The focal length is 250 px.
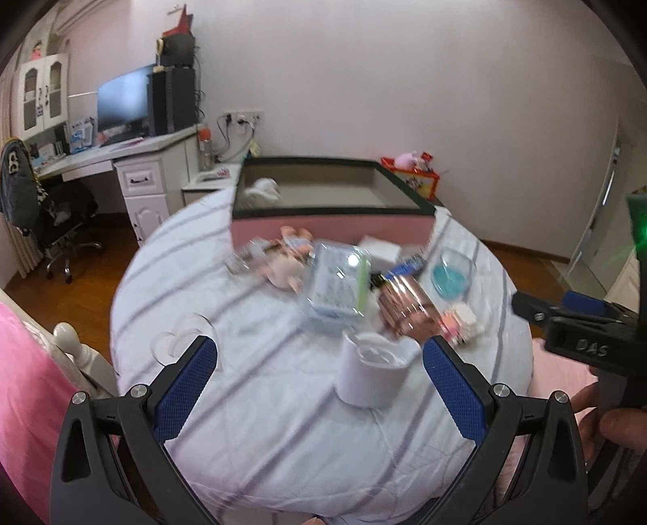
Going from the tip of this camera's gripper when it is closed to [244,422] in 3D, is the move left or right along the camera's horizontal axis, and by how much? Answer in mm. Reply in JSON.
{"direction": "left", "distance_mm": 51}

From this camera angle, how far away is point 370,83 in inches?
44.30

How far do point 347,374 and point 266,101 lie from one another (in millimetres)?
1496

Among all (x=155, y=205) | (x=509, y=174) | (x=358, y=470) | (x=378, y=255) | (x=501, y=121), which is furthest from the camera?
(x=509, y=174)

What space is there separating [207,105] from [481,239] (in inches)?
88.67

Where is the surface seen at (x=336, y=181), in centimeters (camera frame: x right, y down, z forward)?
(3.9, -17.8, 50.2)

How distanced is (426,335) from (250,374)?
0.16 meters

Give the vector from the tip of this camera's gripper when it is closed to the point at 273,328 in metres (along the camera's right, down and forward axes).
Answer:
(-0.039, 0.021, 0.086)

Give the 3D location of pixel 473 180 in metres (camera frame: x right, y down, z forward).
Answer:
(1.119, -0.613, 1.462)

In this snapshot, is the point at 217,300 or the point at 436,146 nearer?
the point at 217,300

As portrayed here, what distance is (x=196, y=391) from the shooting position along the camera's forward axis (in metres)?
0.08

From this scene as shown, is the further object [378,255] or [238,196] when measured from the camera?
[238,196]

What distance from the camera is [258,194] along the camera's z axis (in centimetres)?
32.4

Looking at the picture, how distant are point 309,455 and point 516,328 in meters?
0.27

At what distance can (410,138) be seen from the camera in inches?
52.15

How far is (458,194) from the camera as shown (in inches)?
60.54

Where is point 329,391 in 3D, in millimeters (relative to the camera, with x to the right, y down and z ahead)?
(9, 96, 174)

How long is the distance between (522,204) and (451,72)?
123.8cm

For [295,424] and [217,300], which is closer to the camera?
[295,424]

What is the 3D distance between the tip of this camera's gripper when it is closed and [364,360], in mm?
41

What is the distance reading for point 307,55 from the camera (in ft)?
3.36

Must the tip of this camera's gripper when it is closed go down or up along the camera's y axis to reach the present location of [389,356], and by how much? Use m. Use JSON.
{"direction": "down", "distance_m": 0.027}

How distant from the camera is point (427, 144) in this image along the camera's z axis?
1.34 metres

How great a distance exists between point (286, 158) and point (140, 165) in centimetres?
91.1

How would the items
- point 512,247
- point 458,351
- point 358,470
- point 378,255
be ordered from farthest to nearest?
point 512,247, point 378,255, point 458,351, point 358,470

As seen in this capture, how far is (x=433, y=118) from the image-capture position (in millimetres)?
1225

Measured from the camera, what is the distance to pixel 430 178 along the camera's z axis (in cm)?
127.2
